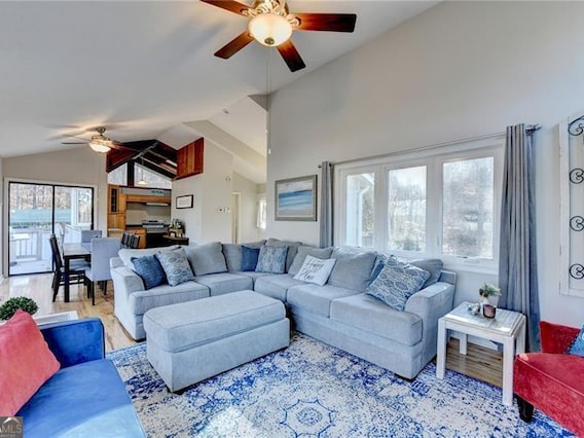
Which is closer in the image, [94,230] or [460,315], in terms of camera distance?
[460,315]

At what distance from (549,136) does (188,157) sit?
7.39 meters

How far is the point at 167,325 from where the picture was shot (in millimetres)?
2248

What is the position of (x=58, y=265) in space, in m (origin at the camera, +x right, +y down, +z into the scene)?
(-3.77, 0.75, 4.77)

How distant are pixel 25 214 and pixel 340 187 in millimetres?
7032

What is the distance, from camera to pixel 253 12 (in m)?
2.25

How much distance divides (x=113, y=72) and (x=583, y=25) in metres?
4.35

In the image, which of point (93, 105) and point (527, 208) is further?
point (93, 105)

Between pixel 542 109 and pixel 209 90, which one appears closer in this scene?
pixel 542 109

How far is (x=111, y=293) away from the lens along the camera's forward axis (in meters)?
4.97

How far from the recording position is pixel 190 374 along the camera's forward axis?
224 centimetres

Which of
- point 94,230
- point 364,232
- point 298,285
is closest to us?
point 298,285

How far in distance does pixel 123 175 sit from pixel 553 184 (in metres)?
10.1

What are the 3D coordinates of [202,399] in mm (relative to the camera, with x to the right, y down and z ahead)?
(-639, 1280, 2114)

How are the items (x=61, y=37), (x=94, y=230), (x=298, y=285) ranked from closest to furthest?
(x=61, y=37)
(x=298, y=285)
(x=94, y=230)

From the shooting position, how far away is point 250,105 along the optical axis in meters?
5.75

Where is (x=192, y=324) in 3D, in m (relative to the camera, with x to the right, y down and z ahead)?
(-0.77, 0.81, 2.30)

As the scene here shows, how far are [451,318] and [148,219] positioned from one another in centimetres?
999

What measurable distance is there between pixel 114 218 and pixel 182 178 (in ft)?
8.16

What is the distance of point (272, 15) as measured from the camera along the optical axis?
2186 millimetres

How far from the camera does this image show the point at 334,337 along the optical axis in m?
2.93

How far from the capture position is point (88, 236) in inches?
264

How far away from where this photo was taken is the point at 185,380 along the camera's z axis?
2.21 meters
